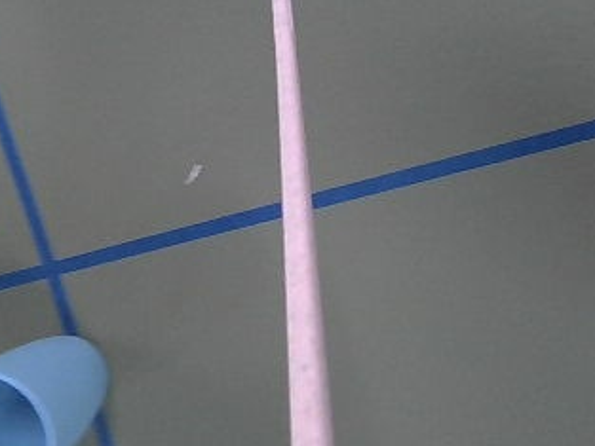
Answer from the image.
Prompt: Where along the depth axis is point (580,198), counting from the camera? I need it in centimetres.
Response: 51.4 centimetres.

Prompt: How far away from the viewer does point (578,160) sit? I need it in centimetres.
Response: 51.0 centimetres.

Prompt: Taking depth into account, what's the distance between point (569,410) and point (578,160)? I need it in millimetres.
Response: 150 millimetres.

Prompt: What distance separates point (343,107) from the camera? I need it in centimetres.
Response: 53.1 centimetres.

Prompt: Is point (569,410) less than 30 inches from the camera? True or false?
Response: True.

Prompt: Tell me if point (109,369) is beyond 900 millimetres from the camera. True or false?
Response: False.

